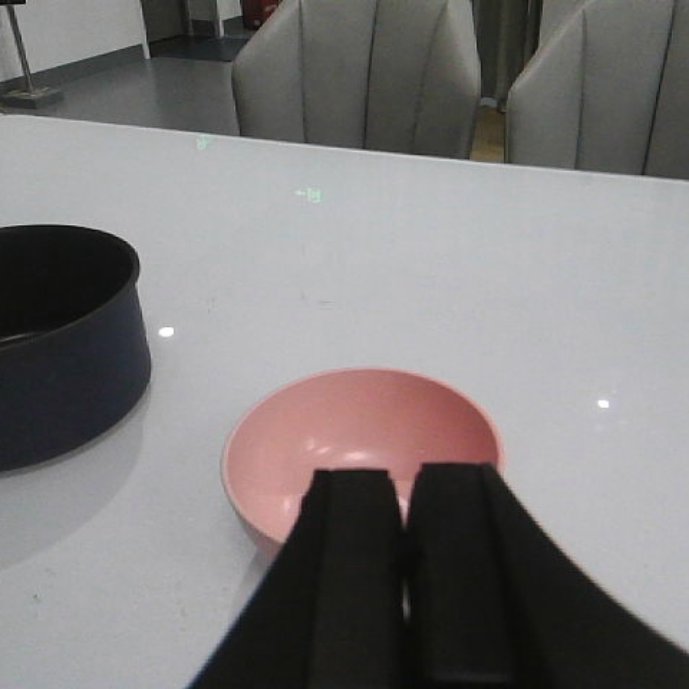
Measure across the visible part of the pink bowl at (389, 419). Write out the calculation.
True size ~ 14.2 cm
Edges: (224, 485), (476, 406)
Apparent size = sqrt((476 - 224)**2 + (485 - 406)**2) = 264 px
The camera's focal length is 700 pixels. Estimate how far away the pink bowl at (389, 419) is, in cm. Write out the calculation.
Depth = focal length * true size / apparent size = 700 * 14.2 / 264 = 37.7 cm
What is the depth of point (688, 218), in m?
0.723
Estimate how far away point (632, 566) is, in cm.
35.3
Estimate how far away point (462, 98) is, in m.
1.146
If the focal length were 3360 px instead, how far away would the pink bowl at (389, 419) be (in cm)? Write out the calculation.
Depth = focal length * true size / apparent size = 3360 * 14.2 / 264 = 180.7 cm
